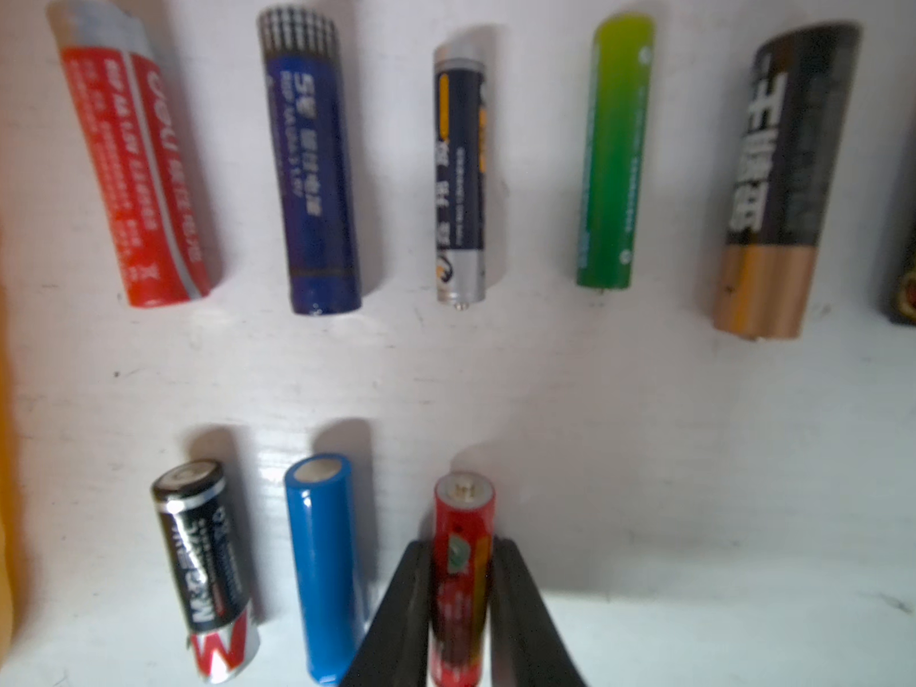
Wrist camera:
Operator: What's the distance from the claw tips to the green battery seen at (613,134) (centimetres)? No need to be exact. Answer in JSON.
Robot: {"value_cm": 9}
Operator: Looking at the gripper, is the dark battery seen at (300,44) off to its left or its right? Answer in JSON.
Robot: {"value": "left"}
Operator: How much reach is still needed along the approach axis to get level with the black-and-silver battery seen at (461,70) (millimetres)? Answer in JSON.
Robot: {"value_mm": 15}
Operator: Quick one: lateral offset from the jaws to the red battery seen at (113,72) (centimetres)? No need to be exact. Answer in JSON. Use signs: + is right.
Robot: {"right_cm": -6}
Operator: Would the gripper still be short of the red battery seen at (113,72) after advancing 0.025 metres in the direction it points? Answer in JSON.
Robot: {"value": false}
